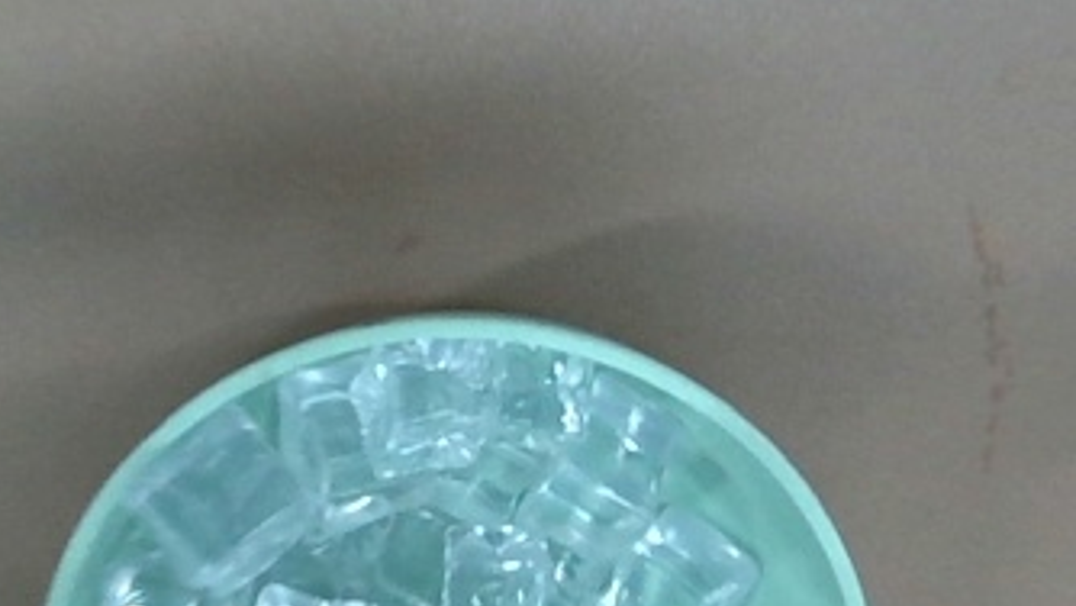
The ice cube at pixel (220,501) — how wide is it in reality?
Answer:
2.3 centimeters.
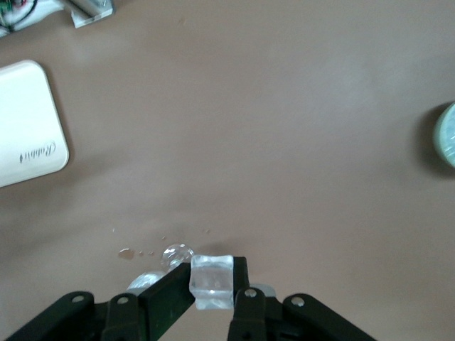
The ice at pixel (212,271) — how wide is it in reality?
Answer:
2.1 centimeters.
